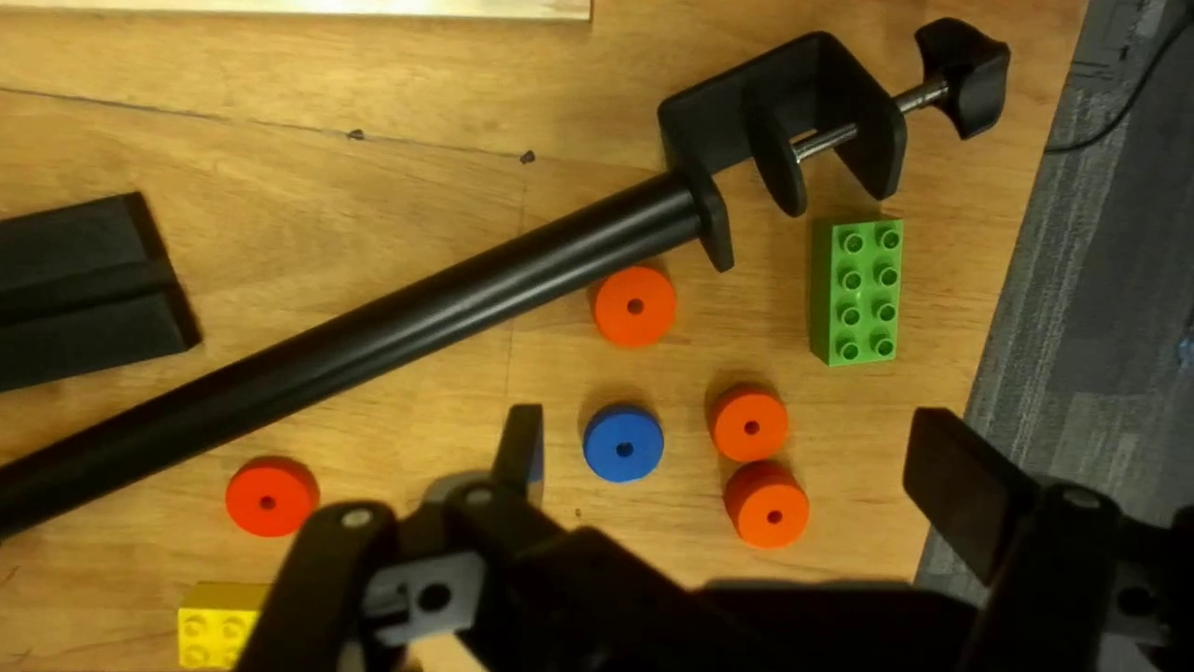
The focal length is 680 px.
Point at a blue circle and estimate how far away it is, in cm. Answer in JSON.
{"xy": [623, 436], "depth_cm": 31.0}
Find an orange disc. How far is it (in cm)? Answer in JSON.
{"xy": [742, 421], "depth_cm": 31.6}
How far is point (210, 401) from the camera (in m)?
0.258
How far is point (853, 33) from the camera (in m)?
0.272
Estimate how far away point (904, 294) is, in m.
0.314
